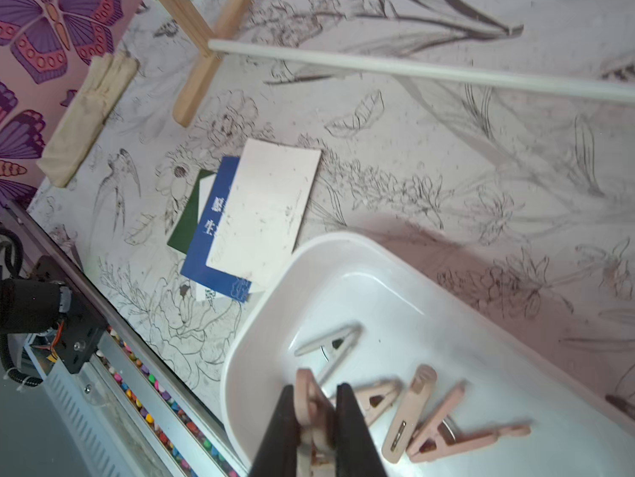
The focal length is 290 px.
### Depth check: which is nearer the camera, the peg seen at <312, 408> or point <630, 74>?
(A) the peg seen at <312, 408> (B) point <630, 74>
A

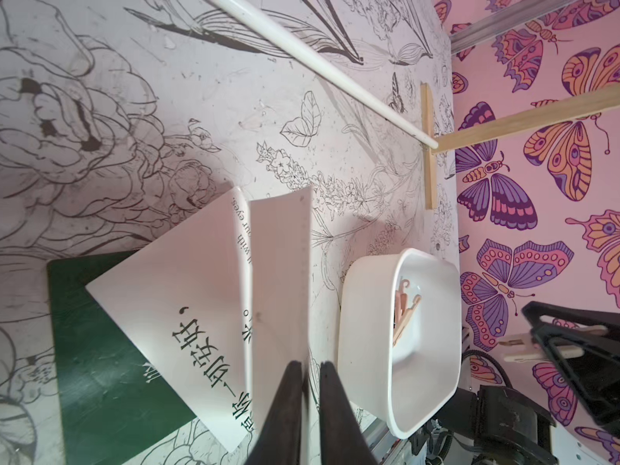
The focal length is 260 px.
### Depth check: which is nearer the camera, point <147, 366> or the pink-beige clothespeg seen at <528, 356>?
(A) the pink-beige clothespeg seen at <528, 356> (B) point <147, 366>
B

